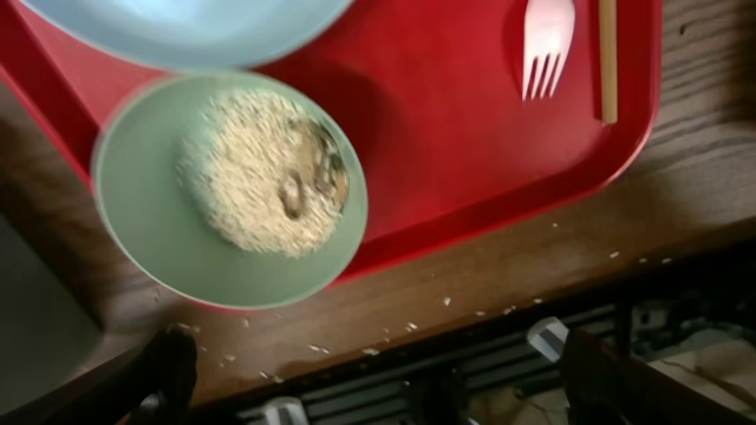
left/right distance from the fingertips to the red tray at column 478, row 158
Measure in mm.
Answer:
Right 59mm
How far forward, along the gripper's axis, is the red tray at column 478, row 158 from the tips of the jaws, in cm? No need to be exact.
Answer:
15cm
